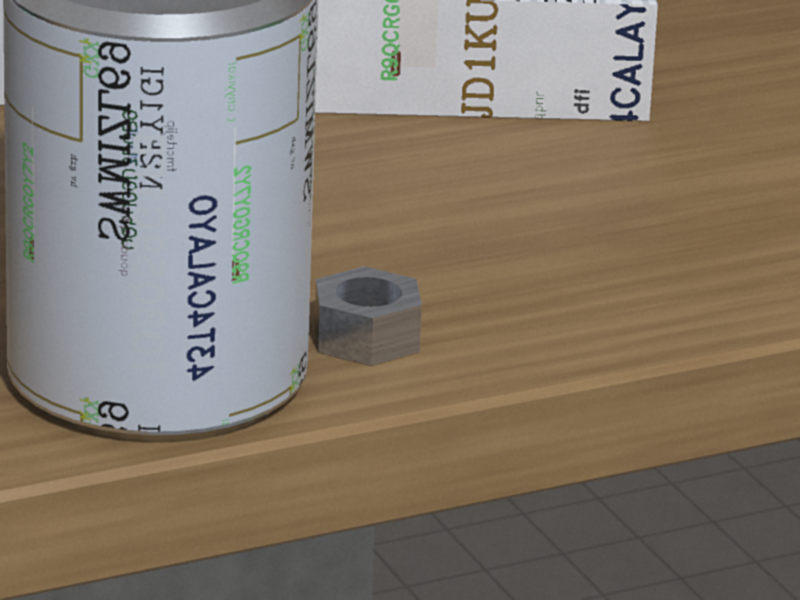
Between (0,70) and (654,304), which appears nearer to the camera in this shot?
(654,304)

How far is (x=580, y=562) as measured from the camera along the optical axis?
247.7 cm

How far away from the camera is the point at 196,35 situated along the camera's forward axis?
84.1 cm

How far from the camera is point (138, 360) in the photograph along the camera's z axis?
0.876 m

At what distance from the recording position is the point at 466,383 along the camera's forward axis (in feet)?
3.029

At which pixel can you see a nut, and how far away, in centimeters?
[367, 316], 92.4 centimeters

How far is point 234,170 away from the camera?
86.0cm

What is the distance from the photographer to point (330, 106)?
1.069 metres

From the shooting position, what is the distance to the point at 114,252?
865 mm

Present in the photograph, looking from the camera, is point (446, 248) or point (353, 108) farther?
point (353, 108)

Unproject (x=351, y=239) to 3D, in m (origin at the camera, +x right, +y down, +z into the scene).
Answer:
(-0.013, -0.016, 0.996)

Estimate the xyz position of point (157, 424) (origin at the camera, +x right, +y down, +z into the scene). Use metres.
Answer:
(-0.058, 0.030, 0.884)

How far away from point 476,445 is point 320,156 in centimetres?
15.2

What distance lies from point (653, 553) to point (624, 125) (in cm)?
144.1

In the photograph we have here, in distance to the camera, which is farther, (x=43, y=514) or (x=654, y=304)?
(x=654, y=304)

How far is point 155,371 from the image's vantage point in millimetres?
877

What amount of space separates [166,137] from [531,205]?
7.53 inches
